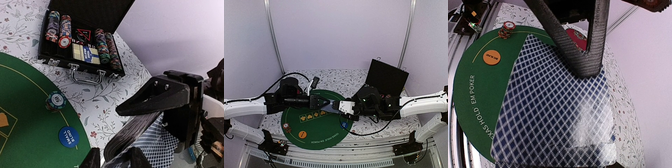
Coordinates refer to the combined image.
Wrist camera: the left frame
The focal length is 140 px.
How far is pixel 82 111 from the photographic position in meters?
0.349

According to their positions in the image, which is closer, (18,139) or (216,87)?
(216,87)

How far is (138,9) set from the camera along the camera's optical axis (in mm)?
628

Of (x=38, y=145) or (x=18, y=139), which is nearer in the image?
(x=18, y=139)

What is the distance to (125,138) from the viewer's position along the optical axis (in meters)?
0.103

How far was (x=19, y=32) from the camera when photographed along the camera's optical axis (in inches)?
12.55

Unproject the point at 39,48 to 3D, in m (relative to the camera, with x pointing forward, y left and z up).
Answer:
(0.316, 0.185, 0.088)

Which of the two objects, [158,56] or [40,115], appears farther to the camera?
[158,56]

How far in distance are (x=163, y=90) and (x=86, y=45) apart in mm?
354

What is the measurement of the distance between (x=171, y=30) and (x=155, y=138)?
0.613 meters

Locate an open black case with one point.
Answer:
(85, 31)

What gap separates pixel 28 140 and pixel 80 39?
1.117 ft

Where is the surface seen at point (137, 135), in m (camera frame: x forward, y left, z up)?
(0.105, -0.020, -0.041)

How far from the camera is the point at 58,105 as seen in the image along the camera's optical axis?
0.898 feet

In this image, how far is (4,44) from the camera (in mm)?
275

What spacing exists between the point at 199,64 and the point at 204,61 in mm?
29

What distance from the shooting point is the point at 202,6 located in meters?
0.473

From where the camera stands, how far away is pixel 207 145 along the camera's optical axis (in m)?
0.107
